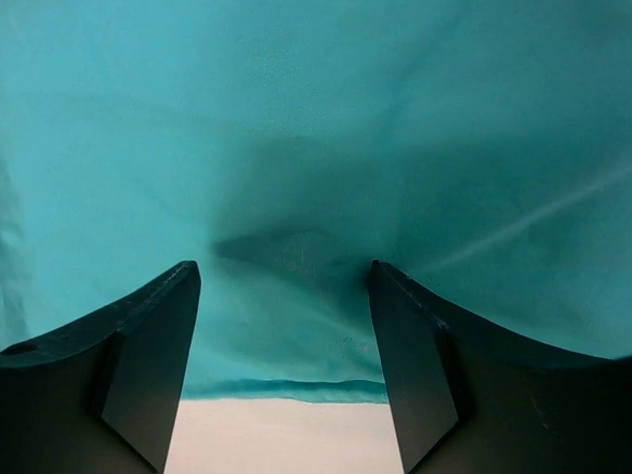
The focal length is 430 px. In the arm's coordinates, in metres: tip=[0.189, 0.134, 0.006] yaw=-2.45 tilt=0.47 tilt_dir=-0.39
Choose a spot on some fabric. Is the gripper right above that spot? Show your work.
Fabric: at (284, 121)
Where the gripper would land: (285, 264)
Offset right in the picture ≈ 0.001 m
Offset up in the picture ≈ 0.051 m
Picture right, in the arm's axes = (cos(yaw), sin(yaw)) = (cos(-2.45), sin(-2.45)) = (-0.770, -0.638)
Picture up, in the arm's axes = (-sin(yaw), cos(yaw)) = (0.638, -0.770)
Move = offset right × picture right + offset up × picture up = 0.001 × (-0.770, -0.638) + 0.051 × (0.638, -0.770) = (0.032, -0.040) m
New position = tip + move = (0.189, 0.134) + (0.032, -0.040) = (0.221, 0.094) m
Length of the move = √(0.032² + (-0.040)²) = 0.051 m
Lined up (within 0.02 m)? 0.051 ≥ 0.02, so no
